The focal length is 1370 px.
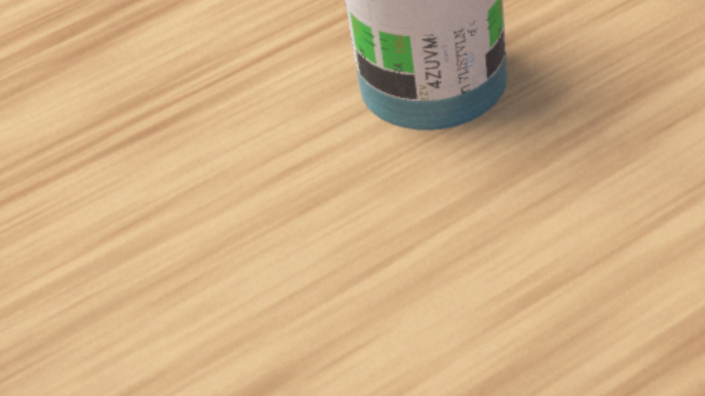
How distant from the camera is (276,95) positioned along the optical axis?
0.545 meters

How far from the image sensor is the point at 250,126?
53.4 centimetres

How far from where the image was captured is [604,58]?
0.536 meters

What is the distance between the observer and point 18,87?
1.866ft

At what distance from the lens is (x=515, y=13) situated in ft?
1.848

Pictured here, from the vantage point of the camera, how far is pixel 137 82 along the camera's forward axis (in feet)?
1.843

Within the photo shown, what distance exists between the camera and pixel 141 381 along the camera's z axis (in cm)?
45.2
